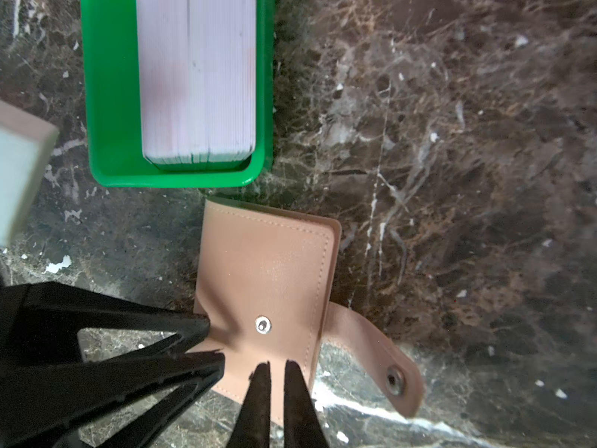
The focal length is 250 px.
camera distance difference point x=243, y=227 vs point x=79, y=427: 5.6 centimeters
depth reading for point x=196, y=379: 11.1 centimeters
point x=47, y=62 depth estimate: 17.3 centimeters
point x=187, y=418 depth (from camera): 16.4 centimeters
